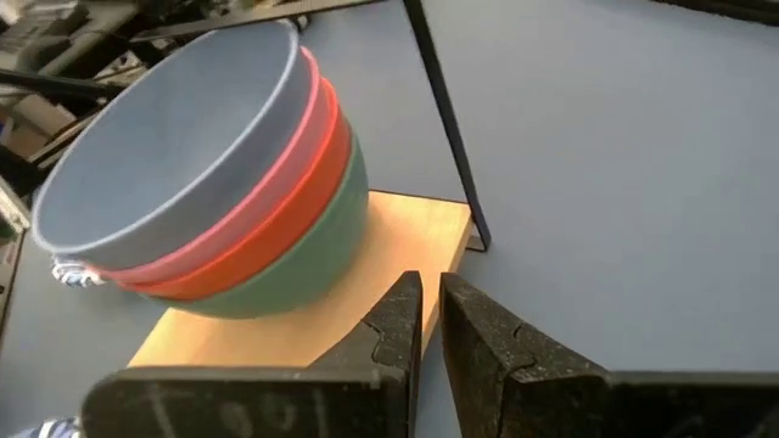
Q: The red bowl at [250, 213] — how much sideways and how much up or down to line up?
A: 6.6 centimeters left, 0.6 centimeters up
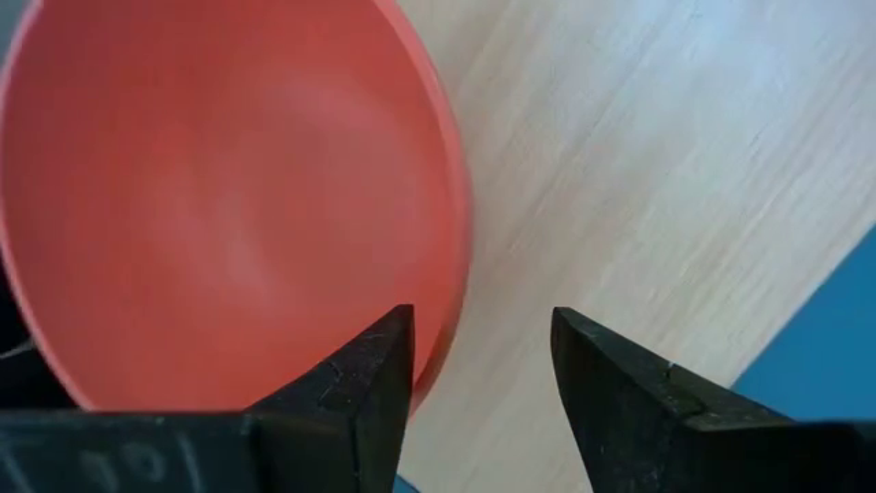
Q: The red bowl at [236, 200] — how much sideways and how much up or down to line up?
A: 9.1 centimeters left, 1.3 centimeters up
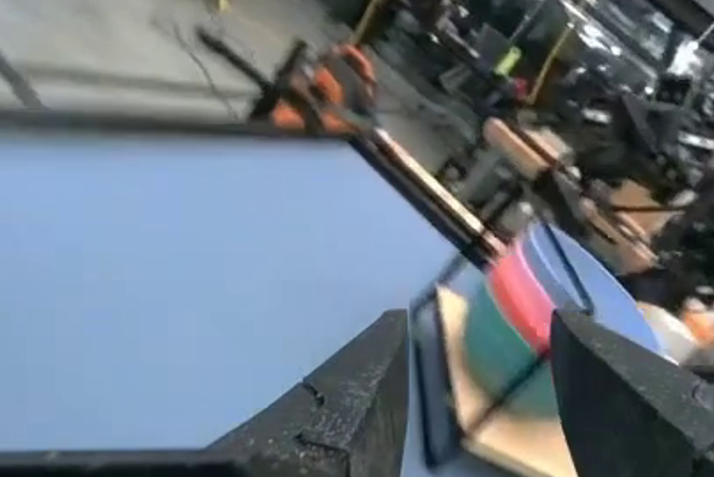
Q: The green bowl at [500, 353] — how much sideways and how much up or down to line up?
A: 4.4 centimeters right, 18.2 centimeters down
